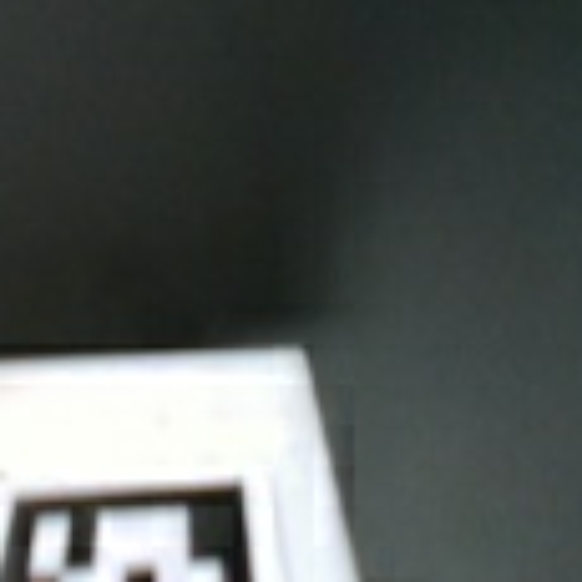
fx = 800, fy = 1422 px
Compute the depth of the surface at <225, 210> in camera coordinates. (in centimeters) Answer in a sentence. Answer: The surface at <225, 210> lies at roughly 10.3 centimeters from the camera.
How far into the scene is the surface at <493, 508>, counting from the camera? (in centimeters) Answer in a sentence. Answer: The camera is separated from the surface at <493, 508> by 11.6 centimeters.
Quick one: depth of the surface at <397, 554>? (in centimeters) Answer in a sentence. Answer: In this image, the depth of the surface at <397, 554> is roughly 11.5 centimeters.
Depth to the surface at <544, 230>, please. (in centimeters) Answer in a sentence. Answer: Measured from the camera, the surface at <544, 230> is 10.9 centimeters away.
